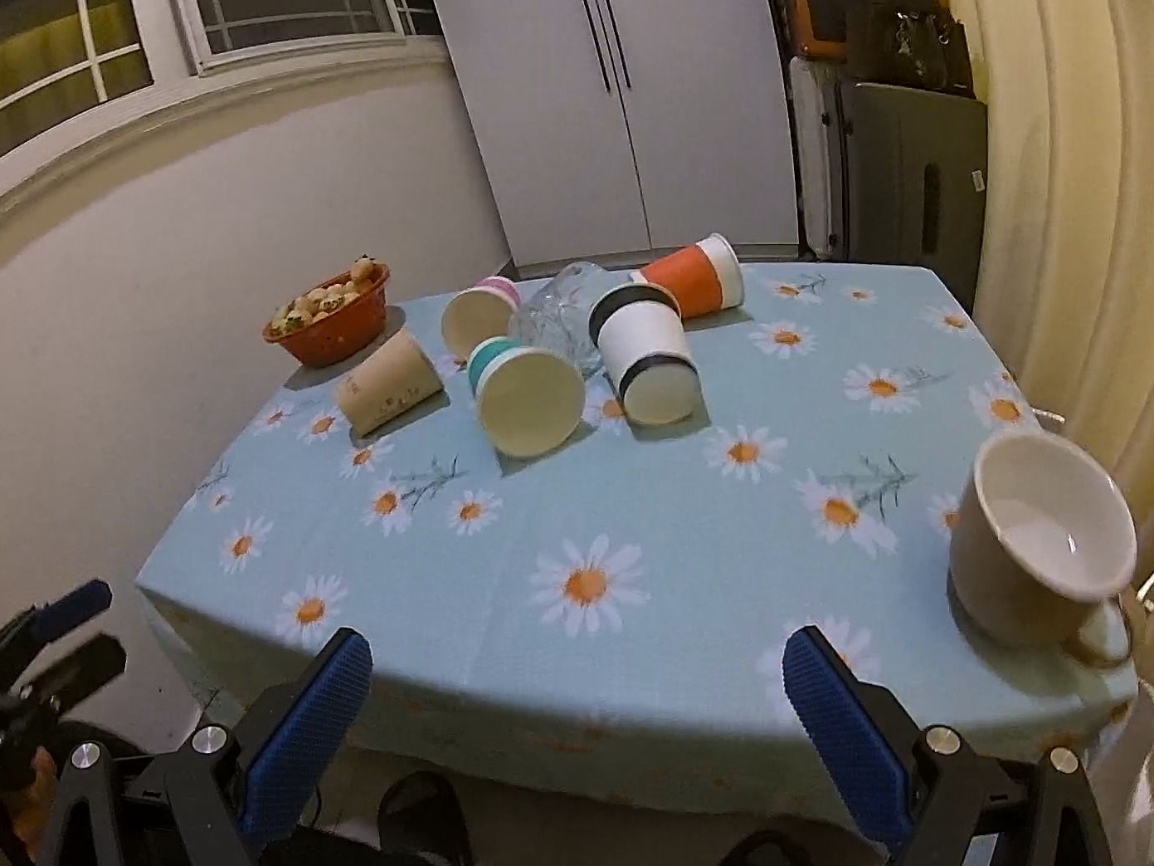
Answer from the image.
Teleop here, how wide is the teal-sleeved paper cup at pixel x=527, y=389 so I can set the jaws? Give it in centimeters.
7.3 cm.
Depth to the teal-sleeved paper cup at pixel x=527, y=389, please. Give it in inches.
13.0 in.
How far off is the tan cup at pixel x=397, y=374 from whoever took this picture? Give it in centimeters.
40.7 cm.
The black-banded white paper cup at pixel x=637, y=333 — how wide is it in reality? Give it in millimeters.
58 mm.
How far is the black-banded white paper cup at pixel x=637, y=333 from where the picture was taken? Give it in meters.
0.332 m.
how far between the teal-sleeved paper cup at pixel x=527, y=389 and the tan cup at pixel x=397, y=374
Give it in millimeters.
145 mm.
